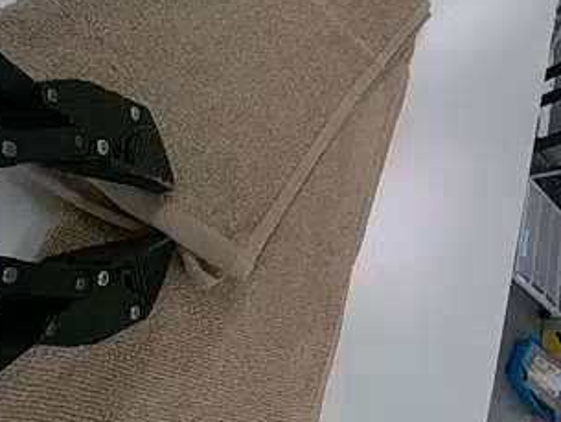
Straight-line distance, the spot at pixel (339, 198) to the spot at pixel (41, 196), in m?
0.176
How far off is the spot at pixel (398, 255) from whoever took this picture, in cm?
30.3
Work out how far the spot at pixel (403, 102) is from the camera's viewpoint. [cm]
34.1
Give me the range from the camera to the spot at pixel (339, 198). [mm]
280
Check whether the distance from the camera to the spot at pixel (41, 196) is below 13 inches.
yes
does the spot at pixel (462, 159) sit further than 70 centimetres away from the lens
no
